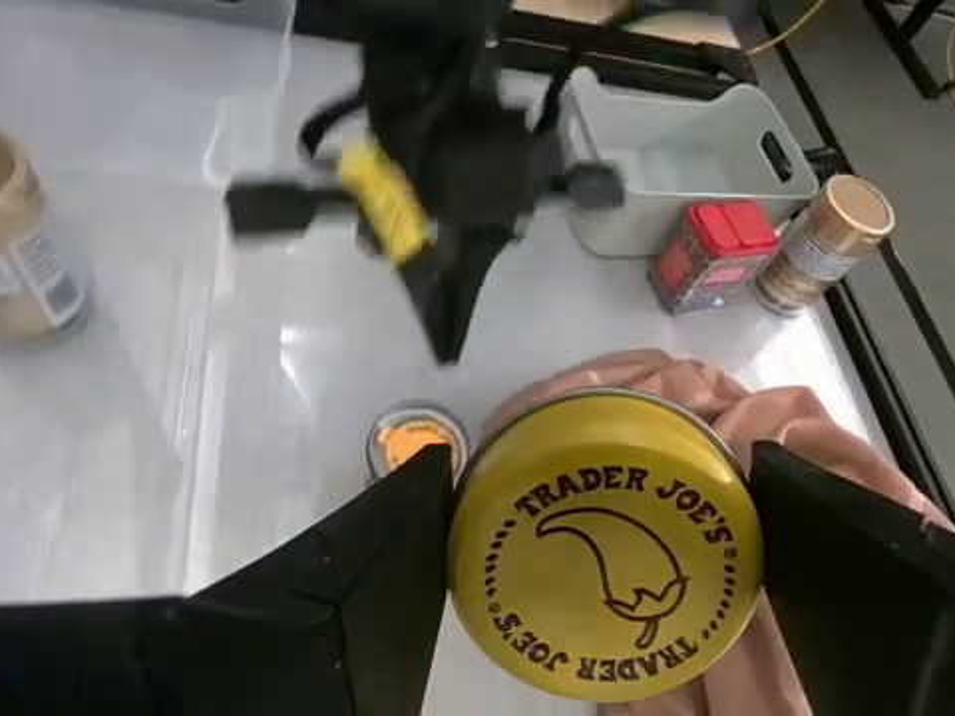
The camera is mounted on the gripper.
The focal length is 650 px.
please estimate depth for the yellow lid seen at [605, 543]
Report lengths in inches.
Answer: 3.7 inches
